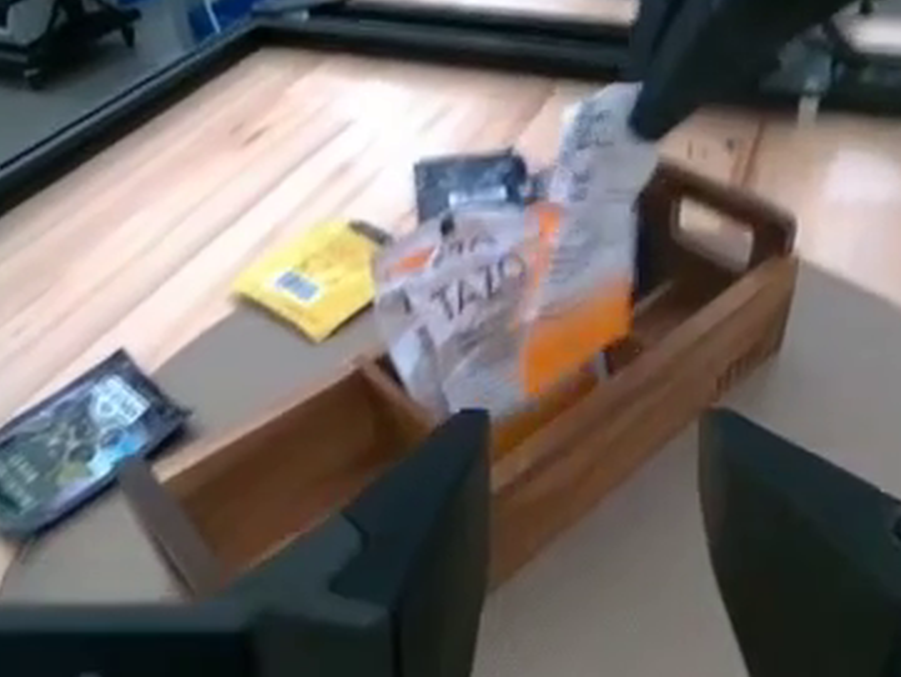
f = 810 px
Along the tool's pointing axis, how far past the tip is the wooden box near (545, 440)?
12.2 cm
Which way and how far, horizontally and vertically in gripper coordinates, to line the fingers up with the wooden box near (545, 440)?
0.5 cm to the left, 6.6 cm down
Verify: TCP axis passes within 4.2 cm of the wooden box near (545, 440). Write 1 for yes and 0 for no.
0
